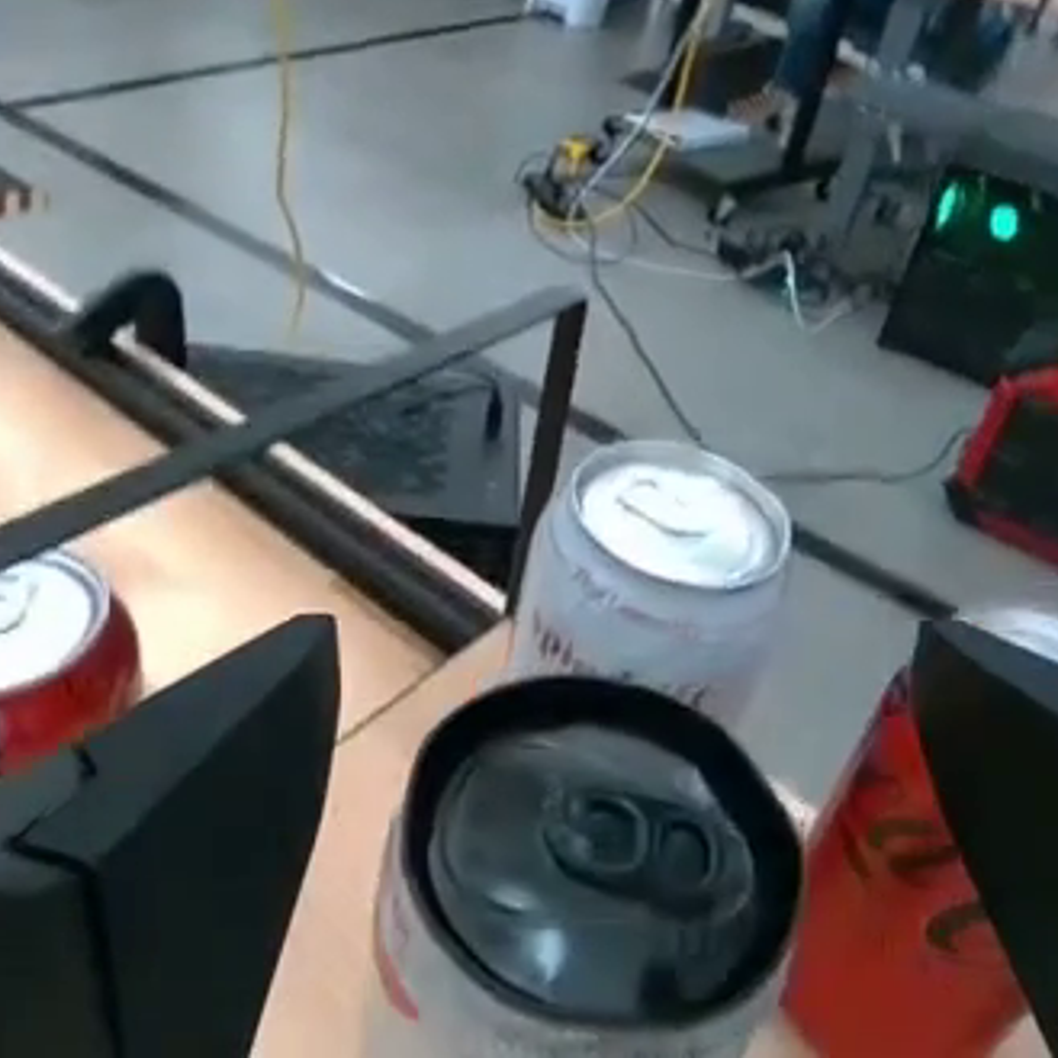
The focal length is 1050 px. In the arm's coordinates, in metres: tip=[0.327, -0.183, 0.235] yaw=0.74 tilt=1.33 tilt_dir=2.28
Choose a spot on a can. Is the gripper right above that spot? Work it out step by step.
Can: pixel (590, 879)
Spot straight below the gripper: (583, 879)
Gap right in the image ~ 0.001 m
Gap up in the image ~ 0.000 m
Image right, in the arm's axes = (cos(yaw), sin(yaw)) = (cos(0.74), sin(0.74)) = (0.738, 0.674)
Image up, in the arm's axes = (-sin(yaw), cos(yaw)) = (-0.674, 0.738)
Move = gap right * image right + gap up * image up = 0.001 * (0.738, 0.674) + 0.000 * (-0.674, 0.738) = (0.001, 0.001) m
Target = tip + move = (0.327, -0.183) + (0.001, 0.001) = (0.328, -0.182) m
Length of the move = sqrt(0.001**2 + 0.001**2) = 0.001 m
Lined up (within 0.02 m)? 0.001 < 0.02, so yes
